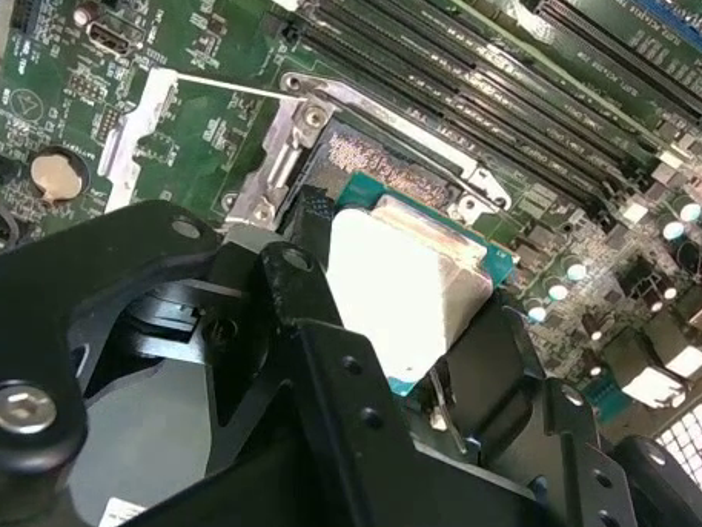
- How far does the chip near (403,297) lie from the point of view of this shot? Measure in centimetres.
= 14.5
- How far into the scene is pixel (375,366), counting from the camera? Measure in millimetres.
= 87
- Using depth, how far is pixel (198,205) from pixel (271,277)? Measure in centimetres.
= 16.3
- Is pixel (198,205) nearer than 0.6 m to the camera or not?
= yes
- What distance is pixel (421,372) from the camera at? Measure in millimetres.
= 158
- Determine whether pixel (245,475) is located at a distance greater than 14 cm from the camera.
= no
